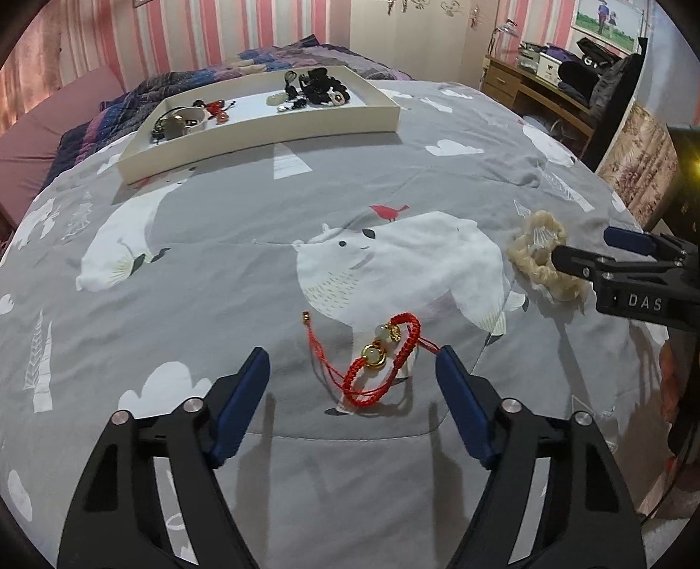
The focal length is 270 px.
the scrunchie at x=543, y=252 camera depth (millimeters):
181
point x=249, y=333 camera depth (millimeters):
144
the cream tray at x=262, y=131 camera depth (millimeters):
240
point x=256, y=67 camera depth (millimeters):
1190
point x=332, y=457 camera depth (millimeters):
112
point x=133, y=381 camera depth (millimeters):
119
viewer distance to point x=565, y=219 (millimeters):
225
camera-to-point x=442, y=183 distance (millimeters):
231
